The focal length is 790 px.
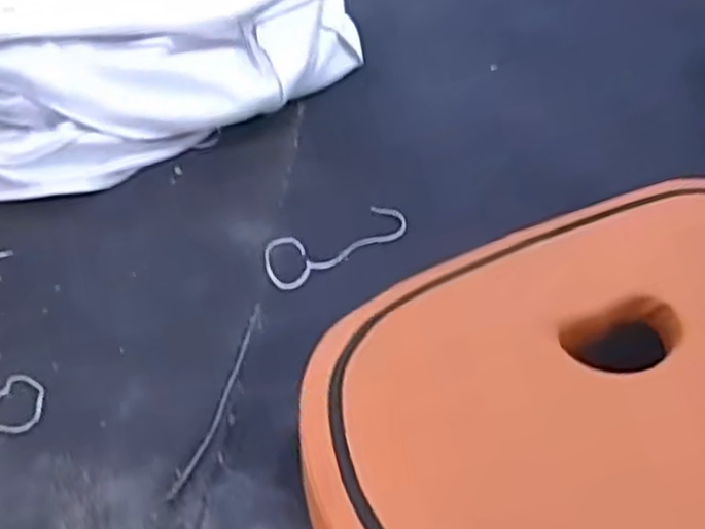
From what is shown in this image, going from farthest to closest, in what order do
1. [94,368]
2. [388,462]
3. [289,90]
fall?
[289,90] > [94,368] > [388,462]

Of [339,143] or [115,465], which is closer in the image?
[115,465]

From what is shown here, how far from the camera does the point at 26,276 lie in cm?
86.9

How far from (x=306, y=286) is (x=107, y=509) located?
30.6 centimetres

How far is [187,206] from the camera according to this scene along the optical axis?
0.958 metres

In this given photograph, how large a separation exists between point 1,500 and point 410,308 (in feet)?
1.326

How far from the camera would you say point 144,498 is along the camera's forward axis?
722mm

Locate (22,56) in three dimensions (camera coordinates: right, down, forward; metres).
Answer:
(-0.401, -0.254, 0.949)

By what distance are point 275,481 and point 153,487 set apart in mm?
110

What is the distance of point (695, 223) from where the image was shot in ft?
2.675

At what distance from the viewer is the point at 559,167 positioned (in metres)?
1.070

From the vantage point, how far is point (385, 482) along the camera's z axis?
71.5cm

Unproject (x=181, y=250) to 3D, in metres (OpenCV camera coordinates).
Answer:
(-0.198, -0.017, 0.913)

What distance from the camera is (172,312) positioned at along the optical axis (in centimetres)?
85.8

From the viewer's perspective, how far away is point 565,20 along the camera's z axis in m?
1.320

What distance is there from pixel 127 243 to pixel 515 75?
594mm

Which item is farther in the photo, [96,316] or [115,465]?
[96,316]

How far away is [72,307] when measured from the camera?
84.7 cm

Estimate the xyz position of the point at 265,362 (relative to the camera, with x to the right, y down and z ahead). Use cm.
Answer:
(-9.2, 10.1, 83.1)

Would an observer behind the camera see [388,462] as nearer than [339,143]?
Yes

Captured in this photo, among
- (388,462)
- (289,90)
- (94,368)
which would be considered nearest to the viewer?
(388,462)

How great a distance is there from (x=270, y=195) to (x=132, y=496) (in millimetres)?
408

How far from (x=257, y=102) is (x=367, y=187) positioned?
18.1 centimetres
